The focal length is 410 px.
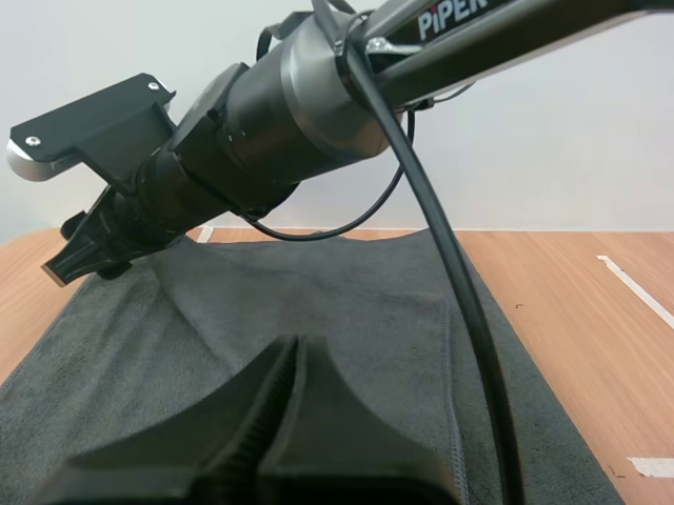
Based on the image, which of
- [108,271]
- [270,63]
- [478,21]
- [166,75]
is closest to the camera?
[478,21]

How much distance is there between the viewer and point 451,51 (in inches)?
5.07

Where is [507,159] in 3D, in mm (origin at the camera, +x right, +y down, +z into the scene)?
(180, -101, 451)

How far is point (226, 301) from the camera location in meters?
0.357

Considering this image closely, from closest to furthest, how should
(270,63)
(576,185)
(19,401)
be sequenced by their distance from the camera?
(270,63) < (19,401) < (576,185)

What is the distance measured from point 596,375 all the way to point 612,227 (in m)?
0.272

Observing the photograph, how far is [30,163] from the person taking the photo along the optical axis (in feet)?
0.755

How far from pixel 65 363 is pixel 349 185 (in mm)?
312

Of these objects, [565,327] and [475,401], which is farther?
[565,327]

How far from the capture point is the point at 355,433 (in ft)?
0.215

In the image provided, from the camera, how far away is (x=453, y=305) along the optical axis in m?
0.369

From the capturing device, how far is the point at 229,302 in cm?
35.6

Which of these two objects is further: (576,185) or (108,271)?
(576,185)

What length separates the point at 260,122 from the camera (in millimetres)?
180

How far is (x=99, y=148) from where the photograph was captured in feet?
0.828

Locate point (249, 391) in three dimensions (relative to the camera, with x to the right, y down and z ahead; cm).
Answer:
(-2.0, 3.0, 8.5)

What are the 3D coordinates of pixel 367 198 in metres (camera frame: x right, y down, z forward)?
(0.026, -0.060, 0.475)

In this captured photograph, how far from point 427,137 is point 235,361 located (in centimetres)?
29.7

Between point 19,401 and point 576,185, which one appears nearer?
point 19,401

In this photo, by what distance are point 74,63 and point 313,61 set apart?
1.164 ft

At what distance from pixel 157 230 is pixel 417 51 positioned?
0.213 m

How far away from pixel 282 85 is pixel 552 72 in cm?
34.9

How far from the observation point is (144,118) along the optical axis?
279 millimetres
